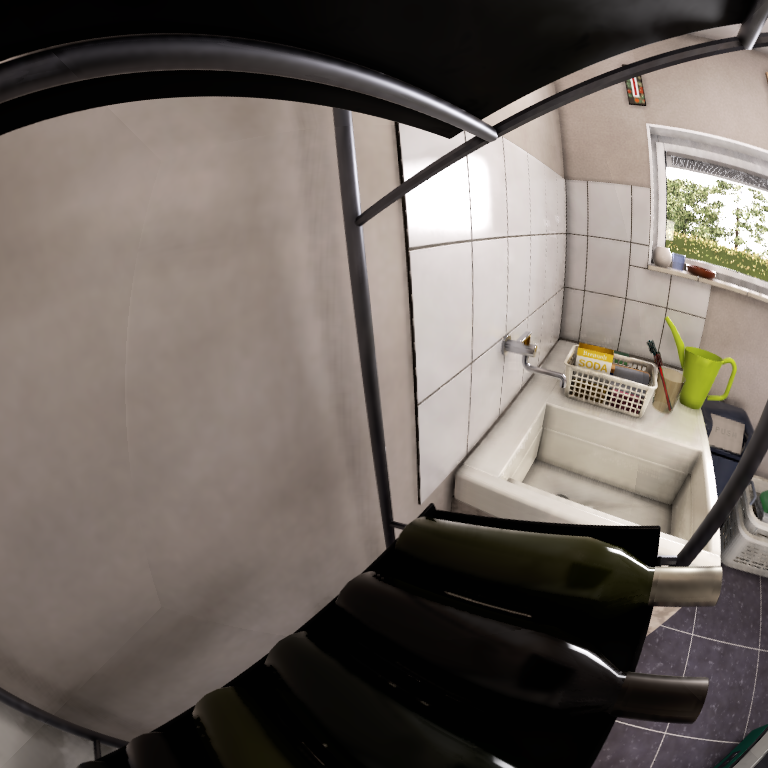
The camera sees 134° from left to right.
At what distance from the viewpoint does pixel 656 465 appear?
75.9 cm

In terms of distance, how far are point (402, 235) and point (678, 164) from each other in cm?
146.9

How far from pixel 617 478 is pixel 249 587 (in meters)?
1.085

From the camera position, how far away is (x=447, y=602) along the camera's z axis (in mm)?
212

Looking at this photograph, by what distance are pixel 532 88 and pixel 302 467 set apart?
42.7 centimetres

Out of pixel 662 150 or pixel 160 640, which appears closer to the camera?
pixel 160 640

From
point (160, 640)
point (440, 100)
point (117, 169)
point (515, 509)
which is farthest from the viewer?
point (515, 509)

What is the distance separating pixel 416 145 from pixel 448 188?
4.06 inches

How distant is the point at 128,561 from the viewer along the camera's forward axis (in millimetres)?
225

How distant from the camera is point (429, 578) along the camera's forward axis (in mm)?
271

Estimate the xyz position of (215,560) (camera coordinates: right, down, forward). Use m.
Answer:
(-0.196, 0.205, 0.310)

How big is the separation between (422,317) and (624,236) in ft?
3.980

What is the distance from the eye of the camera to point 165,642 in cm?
25.9

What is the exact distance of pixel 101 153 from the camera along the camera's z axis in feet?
0.449

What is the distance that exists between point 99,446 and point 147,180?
21.8 centimetres

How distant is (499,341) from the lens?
0.778 metres

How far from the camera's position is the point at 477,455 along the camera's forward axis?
795mm

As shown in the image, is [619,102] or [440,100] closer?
[440,100]

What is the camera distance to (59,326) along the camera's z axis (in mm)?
156

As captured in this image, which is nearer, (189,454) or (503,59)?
(503,59)

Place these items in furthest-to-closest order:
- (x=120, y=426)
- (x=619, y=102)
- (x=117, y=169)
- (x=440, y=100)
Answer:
(x=619, y=102), (x=120, y=426), (x=117, y=169), (x=440, y=100)

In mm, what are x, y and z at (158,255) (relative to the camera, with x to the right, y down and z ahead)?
(-180, -102, 206)

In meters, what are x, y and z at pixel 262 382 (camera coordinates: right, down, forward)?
(-0.123, -0.002, 0.318)
